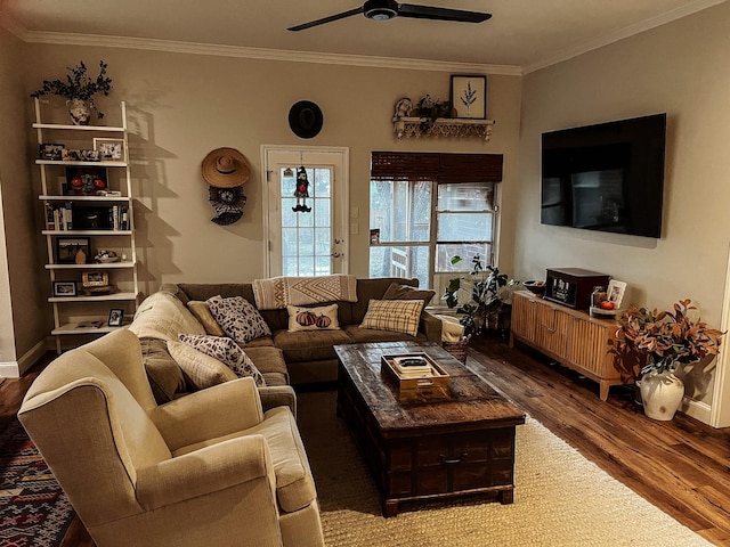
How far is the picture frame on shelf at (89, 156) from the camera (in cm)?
483.6
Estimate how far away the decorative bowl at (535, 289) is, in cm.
517.6
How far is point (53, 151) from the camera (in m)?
4.76
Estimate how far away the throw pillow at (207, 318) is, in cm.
402.3
